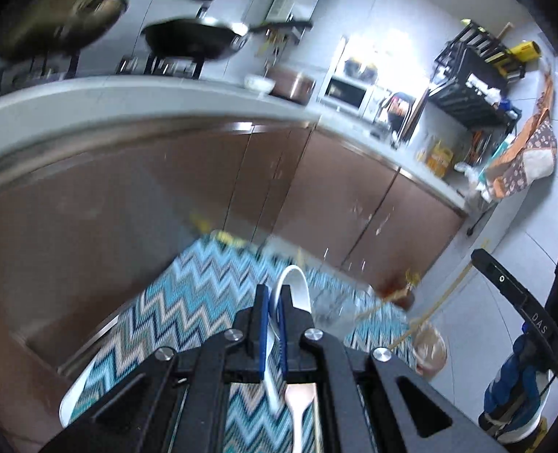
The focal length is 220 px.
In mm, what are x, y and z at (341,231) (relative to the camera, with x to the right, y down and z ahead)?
(330, 28, 1159)

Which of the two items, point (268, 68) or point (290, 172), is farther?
point (268, 68)

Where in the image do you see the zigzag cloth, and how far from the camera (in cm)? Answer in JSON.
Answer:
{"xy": [204, 296], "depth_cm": 39.4}

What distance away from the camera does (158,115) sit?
225 millimetres

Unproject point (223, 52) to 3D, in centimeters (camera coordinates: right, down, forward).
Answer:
(-15.0, -48.9, 47.4)

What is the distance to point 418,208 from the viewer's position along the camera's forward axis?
3.092 feet

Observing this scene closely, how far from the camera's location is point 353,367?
2.55 inches

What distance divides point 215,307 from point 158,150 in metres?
0.286

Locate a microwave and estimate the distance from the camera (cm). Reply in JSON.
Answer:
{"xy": [346, 91], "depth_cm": 128.8}

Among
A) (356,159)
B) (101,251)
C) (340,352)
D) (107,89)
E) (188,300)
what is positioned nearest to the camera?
(340,352)

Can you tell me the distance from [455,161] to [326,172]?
96.0 cm

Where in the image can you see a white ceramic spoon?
[295, 289]

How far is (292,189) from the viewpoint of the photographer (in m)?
1.167

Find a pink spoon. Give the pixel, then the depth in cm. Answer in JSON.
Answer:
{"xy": [299, 405], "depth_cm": 26.5}

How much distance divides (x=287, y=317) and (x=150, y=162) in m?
0.278

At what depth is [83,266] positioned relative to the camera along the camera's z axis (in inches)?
8.42

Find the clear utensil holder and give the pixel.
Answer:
[335, 314]

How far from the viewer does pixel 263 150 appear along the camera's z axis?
60.9 cm

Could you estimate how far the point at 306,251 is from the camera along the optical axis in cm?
129.8

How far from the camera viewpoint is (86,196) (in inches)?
7.24

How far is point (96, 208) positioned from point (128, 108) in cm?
12.6

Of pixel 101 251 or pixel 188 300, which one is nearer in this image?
pixel 101 251
